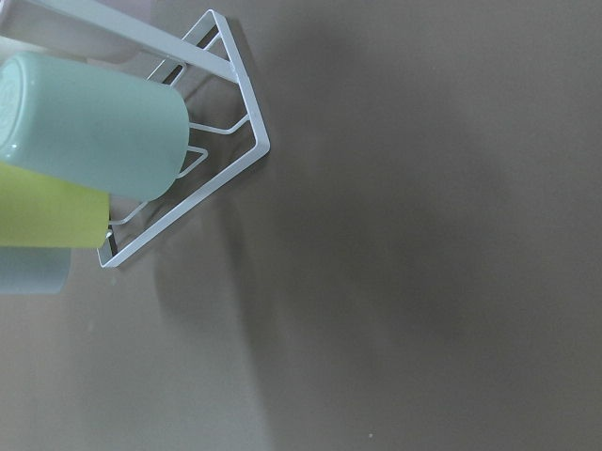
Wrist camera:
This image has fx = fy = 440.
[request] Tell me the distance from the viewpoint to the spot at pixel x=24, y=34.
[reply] 25.3 centimetres
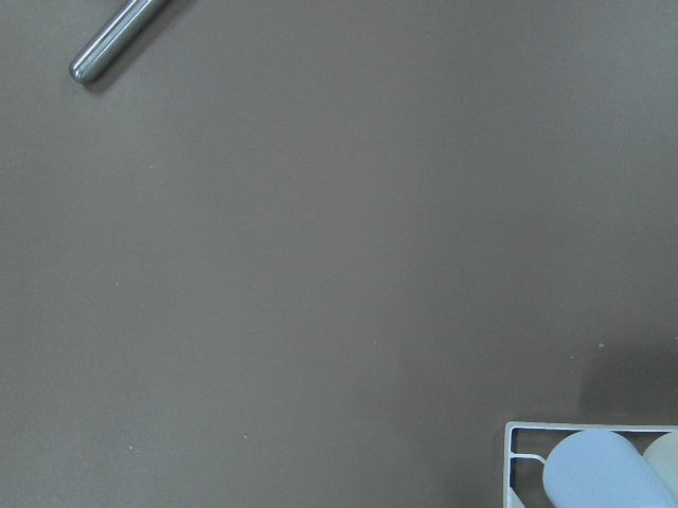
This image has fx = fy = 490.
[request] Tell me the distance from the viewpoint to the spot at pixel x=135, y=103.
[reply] 48.3 centimetres
